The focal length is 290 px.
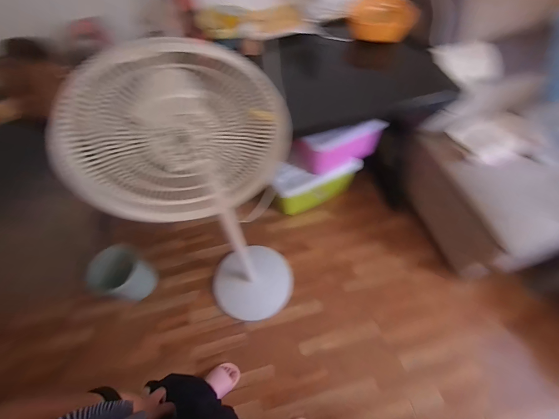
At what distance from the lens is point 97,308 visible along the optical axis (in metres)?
1.294

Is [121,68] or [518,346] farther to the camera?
[518,346]

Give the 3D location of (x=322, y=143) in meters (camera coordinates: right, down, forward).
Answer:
(0.189, -0.290, 1.278)

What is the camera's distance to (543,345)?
1.102 metres

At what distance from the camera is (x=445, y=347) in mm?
1168

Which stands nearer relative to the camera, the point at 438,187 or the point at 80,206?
the point at 80,206

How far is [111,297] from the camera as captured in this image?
1.321m

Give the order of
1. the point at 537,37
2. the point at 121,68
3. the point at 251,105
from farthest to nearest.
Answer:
the point at 537,37, the point at 251,105, the point at 121,68

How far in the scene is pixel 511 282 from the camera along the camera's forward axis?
1158 millimetres

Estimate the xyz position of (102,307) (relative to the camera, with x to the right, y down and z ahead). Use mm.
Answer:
(-796, 442, 1307)

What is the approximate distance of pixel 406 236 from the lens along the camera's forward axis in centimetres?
142.8

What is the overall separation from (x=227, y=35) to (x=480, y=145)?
109.5 cm

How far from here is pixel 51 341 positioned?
1179 mm

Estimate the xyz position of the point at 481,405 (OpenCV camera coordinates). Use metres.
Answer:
(0.748, 0.727, 1.074)

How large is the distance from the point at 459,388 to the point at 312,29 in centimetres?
150.5

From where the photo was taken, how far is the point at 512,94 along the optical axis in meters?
1.205

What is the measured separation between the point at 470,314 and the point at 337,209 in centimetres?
75.3

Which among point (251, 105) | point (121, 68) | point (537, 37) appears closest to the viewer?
point (121, 68)

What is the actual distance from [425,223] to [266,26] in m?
1.114

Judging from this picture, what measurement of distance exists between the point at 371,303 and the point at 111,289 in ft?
3.790

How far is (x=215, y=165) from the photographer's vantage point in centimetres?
59.1

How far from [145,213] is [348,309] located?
100.8cm
